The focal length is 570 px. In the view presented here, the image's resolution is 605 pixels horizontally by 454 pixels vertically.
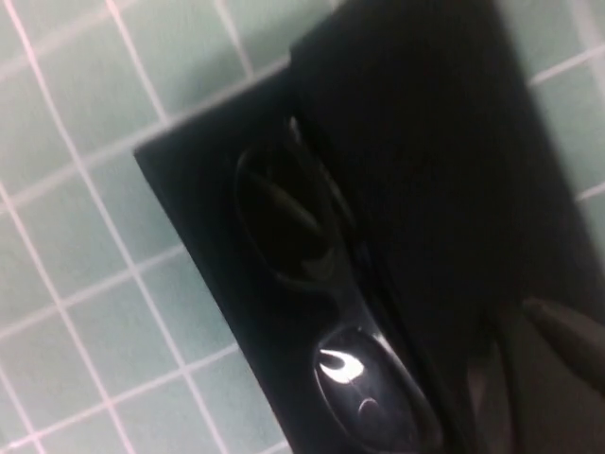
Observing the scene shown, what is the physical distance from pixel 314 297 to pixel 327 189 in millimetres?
41

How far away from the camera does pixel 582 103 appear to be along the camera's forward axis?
0.22 m

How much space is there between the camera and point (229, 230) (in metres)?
0.22

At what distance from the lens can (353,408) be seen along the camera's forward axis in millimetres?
219

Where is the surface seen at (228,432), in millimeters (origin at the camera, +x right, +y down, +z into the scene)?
(-33, 88, 261)

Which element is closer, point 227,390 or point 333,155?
point 333,155

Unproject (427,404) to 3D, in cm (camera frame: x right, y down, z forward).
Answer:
(4.8, 6.2, 21.5)

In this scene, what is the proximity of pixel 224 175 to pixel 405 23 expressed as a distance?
8.8 cm

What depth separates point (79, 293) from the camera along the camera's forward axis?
0.850 ft

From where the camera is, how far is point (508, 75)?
0.22 metres

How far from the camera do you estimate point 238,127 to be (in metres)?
0.22

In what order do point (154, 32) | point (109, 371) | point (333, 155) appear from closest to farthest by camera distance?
point (333, 155)
point (154, 32)
point (109, 371)

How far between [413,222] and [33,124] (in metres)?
0.17

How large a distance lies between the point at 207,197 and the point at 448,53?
0.11 metres

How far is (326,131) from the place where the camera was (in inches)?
8.37

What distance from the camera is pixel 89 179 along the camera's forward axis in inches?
9.88

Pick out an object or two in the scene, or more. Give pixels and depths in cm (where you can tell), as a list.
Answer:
- case (190,189): 22.9 cm
- dark lid (425,142): 21.5 cm
- glasses (364,383)

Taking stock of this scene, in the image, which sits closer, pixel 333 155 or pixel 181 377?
pixel 333 155
